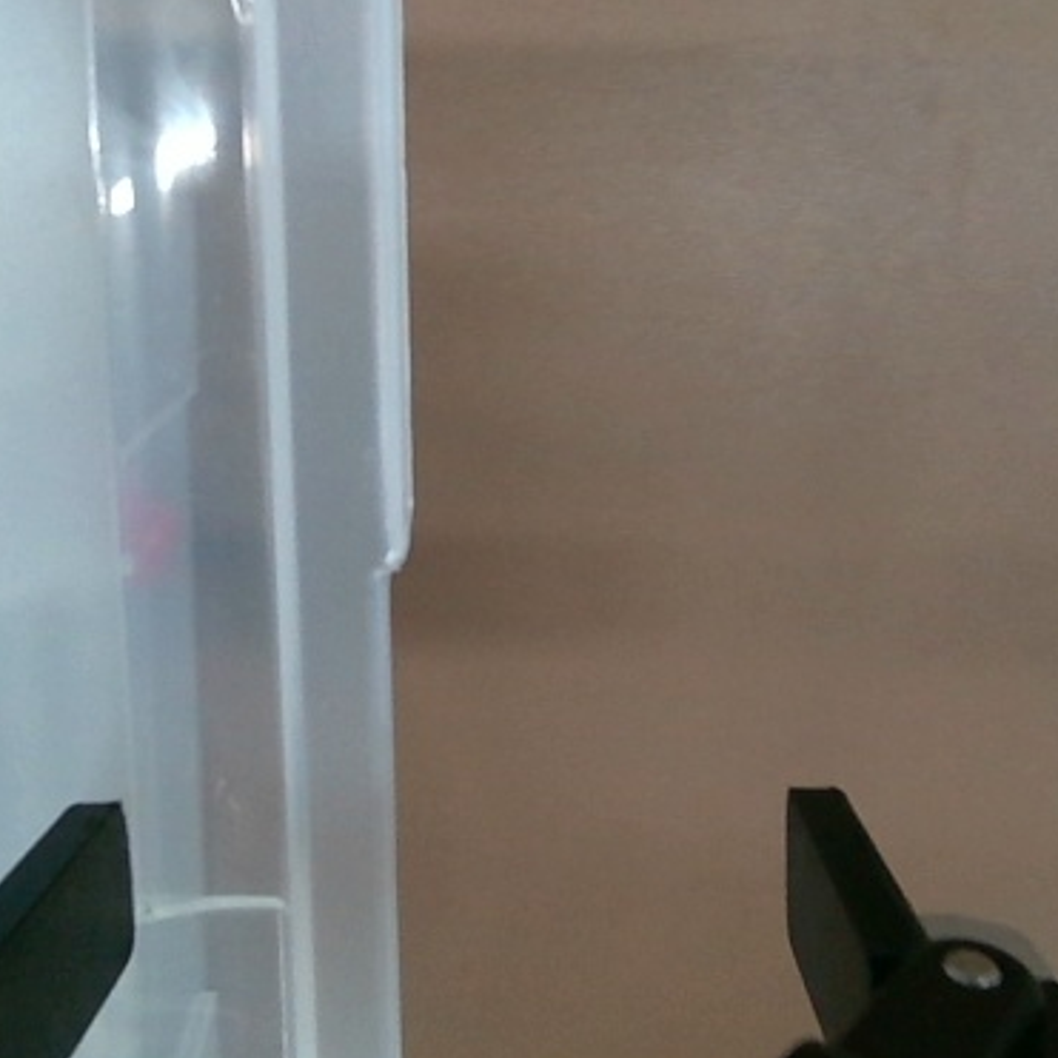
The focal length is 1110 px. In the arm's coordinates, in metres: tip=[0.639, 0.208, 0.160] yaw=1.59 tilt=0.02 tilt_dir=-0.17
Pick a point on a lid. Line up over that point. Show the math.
Lid: at (332, 437)
Spot straight below the gripper: (494, 543)
Error right in the image ~ -0.044 m
Error up in the image ~ 0.033 m
Image right, in the arm's axes = (cos(yaw), sin(yaw)) = (cos(1.59), sin(1.59)) = (-0.019, 1.000)
Image up, in the arm's axes = (-sin(yaw), cos(yaw)) = (-1.000, -0.019)
Move = error right * image right + error up * image up = -0.044 * (-0.019, 1.000) + 0.033 * (-1.000, -0.019) = (-0.032, -0.045) m
Target = tip + move = (0.639, 0.208) + (-0.032, -0.045) = (0.607, 0.163) m
Distance to move = sqrt((-0.032)**2 + (-0.045)**2) = 0.055 m
Lined up before the move (within 0.02 m)? 0.055 >= 0.02, so no
